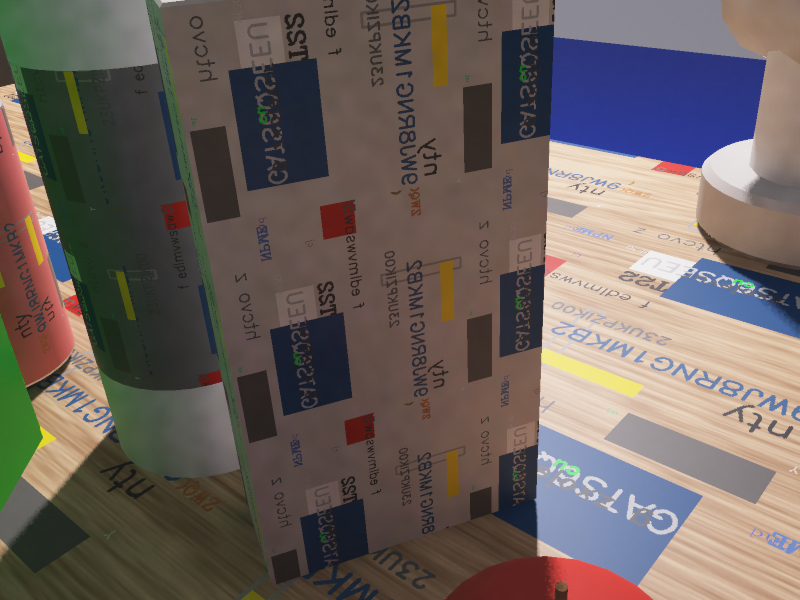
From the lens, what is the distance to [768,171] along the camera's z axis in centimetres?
42.2

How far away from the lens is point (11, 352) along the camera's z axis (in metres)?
0.302

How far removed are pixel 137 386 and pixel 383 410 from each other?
9.7 cm

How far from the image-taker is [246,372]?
0.213 meters

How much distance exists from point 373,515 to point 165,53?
150 millimetres

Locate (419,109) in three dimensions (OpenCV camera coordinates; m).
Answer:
(0.005, -0.047, 0.197)

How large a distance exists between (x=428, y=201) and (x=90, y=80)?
0.335 ft

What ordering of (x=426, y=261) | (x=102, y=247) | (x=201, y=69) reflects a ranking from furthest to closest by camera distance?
1. (x=102, y=247)
2. (x=426, y=261)
3. (x=201, y=69)

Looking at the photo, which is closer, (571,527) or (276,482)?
(276,482)

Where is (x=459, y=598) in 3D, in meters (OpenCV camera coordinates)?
(0.013, 0.066, 0.177)

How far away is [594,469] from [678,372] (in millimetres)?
74

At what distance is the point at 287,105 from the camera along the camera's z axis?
184mm

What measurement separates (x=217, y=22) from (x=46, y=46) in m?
0.079

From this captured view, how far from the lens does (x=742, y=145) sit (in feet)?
1.542

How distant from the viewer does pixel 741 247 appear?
0.420m

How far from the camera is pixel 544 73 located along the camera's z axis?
205 millimetres

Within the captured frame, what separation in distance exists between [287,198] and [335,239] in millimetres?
17

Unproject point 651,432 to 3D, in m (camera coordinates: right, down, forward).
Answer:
(0.096, 0.050, 0.306)

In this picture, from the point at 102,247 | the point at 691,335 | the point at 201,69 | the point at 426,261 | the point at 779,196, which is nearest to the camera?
the point at 201,69

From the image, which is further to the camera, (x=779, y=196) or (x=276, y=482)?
(x=779, y=196)

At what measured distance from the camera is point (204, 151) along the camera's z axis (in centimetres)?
18.2

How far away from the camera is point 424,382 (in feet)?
0.775
